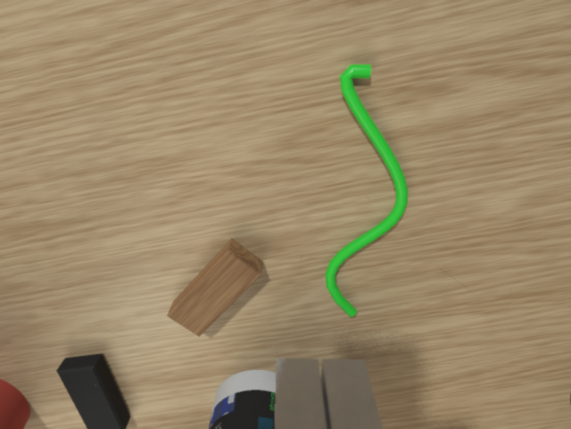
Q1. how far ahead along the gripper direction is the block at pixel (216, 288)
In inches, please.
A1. Roughly 4.0 in.

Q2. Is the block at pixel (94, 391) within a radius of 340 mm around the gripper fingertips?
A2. Yes.

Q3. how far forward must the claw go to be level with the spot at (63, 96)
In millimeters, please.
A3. Roughly 115 mm.

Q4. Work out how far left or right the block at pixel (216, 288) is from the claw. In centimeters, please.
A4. Left: 4.2 cm.

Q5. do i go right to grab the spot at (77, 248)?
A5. No.

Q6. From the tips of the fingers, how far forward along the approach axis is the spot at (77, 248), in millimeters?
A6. Roughly 116 mm.

